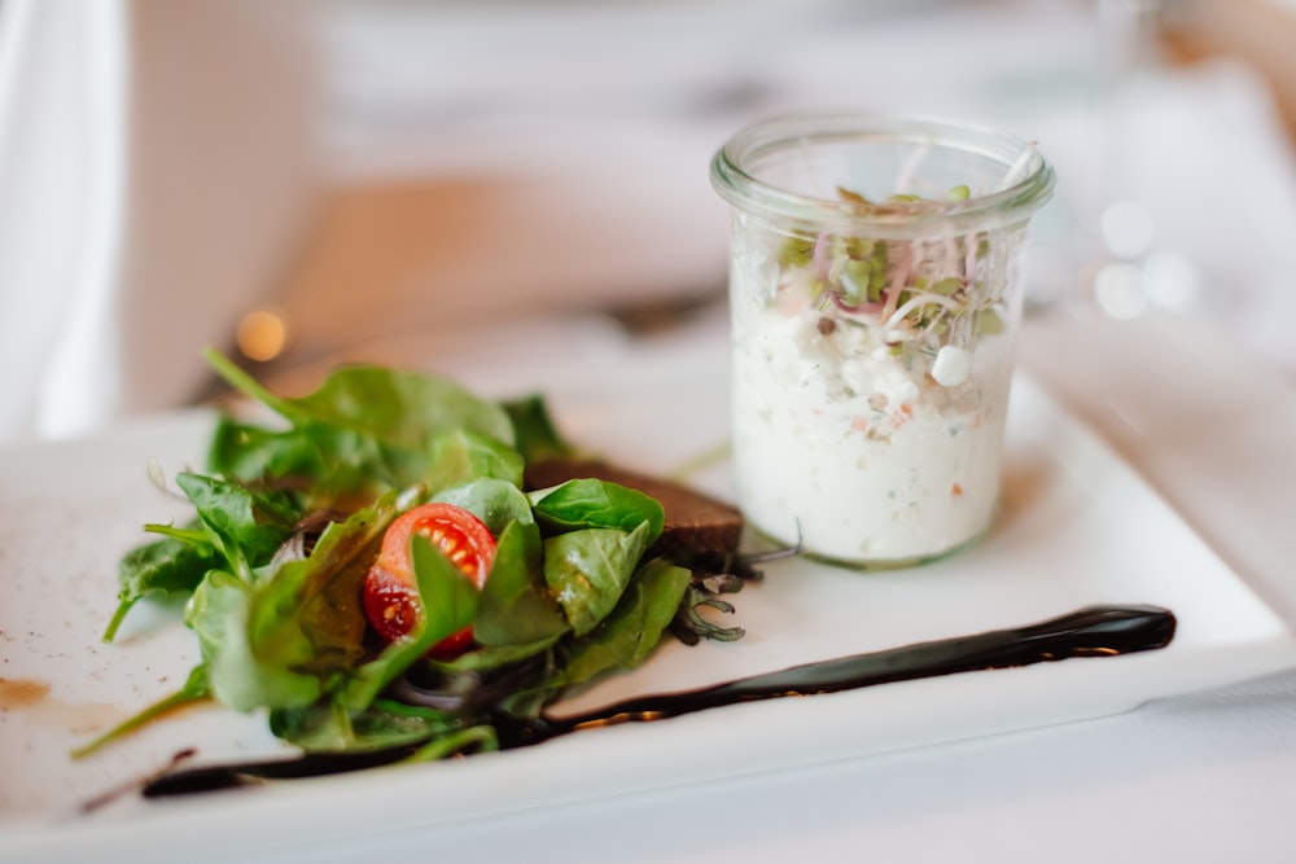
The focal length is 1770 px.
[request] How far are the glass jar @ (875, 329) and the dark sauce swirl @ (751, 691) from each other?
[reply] 2.7 in
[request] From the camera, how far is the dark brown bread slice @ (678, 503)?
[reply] 13.8 in
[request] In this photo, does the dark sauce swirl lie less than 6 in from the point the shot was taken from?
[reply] No
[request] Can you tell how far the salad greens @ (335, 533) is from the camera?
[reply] 12.4 in
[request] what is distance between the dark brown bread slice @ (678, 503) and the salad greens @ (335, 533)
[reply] 2.8 in
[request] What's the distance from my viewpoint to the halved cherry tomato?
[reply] 12.2 in
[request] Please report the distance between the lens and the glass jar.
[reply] 12.4 in
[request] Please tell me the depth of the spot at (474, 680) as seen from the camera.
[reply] 11.7 in
